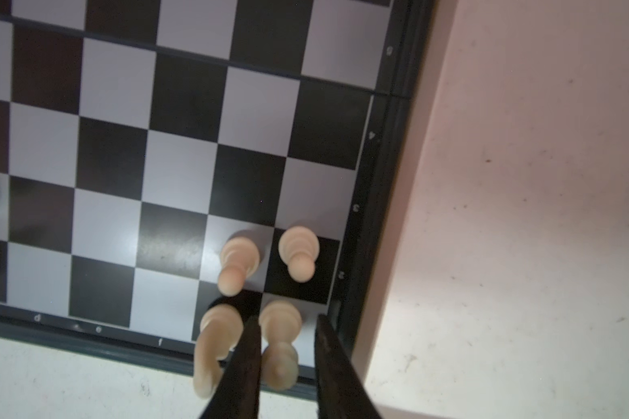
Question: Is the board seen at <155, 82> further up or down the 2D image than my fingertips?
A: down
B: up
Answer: B

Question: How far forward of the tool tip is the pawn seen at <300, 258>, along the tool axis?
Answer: 0.7 centimetres.

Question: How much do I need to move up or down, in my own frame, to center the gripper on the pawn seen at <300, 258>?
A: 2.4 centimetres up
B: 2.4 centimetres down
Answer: A

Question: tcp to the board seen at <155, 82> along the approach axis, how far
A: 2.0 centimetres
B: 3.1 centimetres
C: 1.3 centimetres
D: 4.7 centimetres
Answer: D

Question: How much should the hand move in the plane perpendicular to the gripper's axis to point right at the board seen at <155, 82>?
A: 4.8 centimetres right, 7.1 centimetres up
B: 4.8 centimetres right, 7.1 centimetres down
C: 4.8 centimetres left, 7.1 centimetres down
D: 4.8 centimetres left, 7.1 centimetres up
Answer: D

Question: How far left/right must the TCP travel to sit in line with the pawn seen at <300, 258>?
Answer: 0.6 centimetres right.

